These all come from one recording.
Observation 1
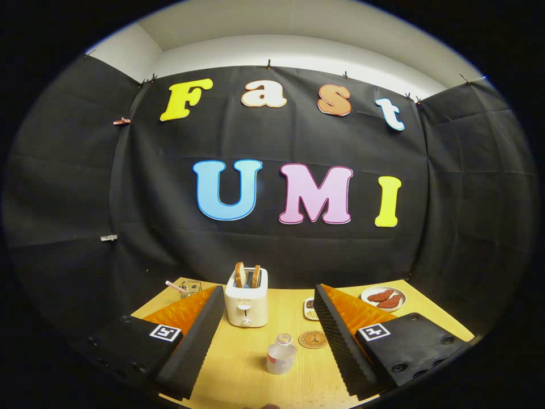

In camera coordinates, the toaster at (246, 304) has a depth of 43 cm.
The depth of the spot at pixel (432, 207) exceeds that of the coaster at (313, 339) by 46 cm.
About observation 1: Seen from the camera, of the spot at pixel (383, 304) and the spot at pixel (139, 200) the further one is the spot at pixel (139, 200).
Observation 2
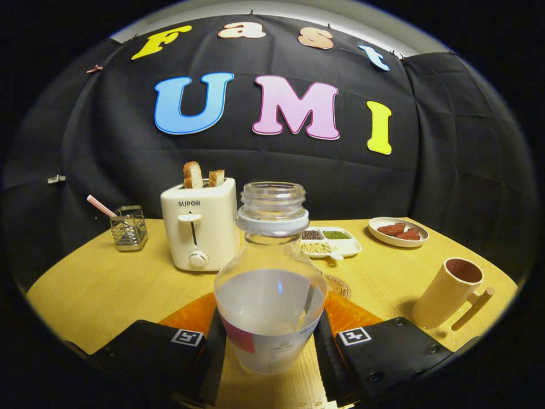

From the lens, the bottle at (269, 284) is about 8 cm away.
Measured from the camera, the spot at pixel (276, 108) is 59 cm away.
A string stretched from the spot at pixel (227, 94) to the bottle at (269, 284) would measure 70 cm.
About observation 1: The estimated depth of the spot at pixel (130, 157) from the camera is 75 cm.
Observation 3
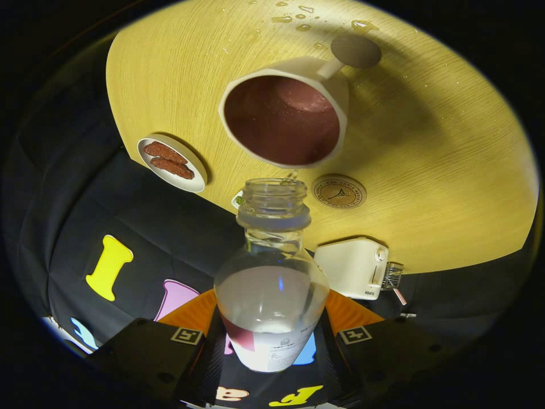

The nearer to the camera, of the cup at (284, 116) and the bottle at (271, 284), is the bottle.
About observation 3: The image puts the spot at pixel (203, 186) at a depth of 41 cm.
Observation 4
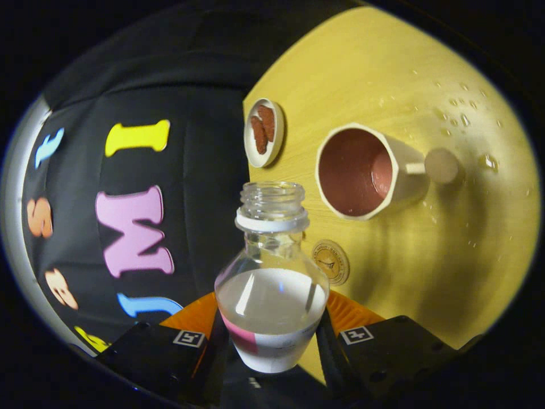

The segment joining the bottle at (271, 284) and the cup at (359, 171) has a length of 17 cm.
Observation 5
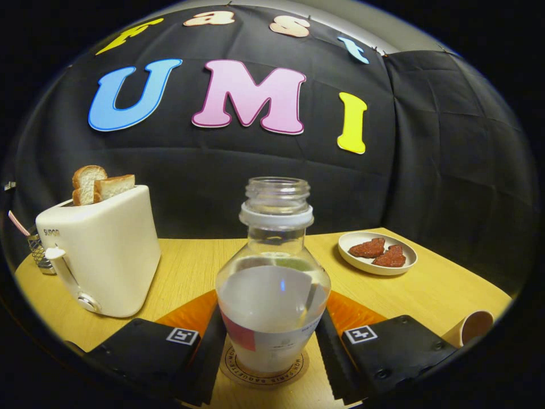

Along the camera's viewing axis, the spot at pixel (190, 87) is 39 cm out.
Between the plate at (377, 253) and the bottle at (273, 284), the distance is 38 cm.
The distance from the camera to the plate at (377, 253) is 36 cm.
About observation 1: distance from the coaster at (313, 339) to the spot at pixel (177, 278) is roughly 71 cm
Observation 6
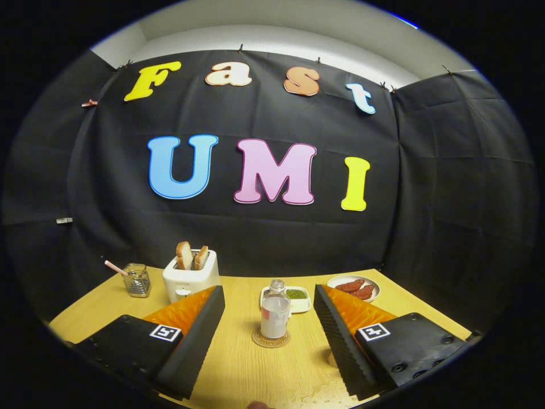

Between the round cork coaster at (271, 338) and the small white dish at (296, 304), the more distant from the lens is the small white dish.
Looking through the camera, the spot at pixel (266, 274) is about 77 cm away.
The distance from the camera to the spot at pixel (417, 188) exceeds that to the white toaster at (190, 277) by 50 cm.
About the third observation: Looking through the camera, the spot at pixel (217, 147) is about 31 cm away.
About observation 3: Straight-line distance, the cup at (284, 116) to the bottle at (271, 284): 16 cm.
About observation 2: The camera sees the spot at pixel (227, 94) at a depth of 55 cm.
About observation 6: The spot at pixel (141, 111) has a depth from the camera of 61 cm.
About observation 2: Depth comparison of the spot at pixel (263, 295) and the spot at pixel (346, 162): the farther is the spot at pixel (346, 162).
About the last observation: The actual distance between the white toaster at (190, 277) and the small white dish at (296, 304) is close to 32 cm.
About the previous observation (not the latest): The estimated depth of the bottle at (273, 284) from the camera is 8 cm.
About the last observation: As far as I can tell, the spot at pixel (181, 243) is 46 cm from the camera.
